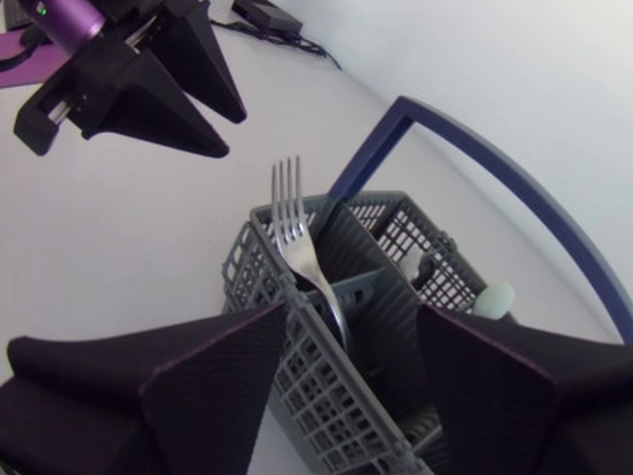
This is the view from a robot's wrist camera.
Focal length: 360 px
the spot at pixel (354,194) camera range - 25 cm
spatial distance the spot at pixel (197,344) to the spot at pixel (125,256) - 26 cm
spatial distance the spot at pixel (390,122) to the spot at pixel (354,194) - 6 cm
